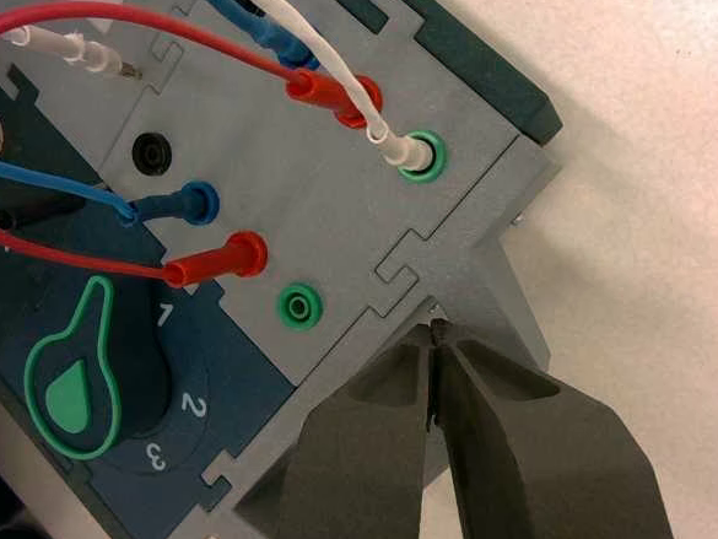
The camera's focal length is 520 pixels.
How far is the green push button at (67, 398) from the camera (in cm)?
17.9
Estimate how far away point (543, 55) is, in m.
0.216
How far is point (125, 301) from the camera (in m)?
0.178
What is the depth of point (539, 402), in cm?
8.7
